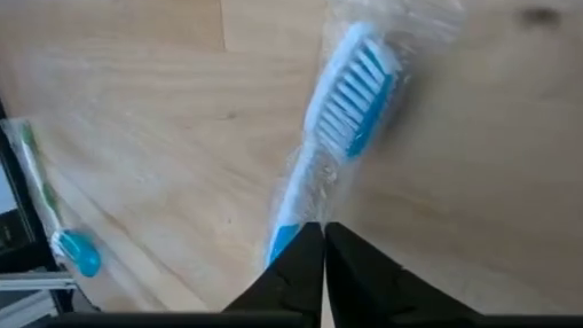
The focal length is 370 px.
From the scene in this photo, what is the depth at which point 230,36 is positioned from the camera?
0.14 metres

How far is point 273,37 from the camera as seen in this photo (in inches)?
5.14

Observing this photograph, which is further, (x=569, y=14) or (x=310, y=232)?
(x=310, y=232)

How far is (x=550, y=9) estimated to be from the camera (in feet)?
0.25

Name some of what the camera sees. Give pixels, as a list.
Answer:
- blue brush (332, 137)

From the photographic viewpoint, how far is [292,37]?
125 mm

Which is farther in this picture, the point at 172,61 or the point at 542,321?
the point at 172,61

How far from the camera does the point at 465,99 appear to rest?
0.297 ft

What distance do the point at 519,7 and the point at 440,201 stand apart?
0.162ft

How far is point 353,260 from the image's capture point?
7.9 cm

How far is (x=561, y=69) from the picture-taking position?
0.08 meters

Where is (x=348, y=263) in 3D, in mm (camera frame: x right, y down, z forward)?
(12, 21, 78)

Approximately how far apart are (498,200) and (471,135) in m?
0.02

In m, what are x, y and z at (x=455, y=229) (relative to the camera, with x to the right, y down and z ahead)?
(0.045, 0.018, 0.101)

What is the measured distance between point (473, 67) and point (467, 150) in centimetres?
2.0

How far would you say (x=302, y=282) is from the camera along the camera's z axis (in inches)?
2.66

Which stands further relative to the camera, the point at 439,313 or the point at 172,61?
the point at 172,61
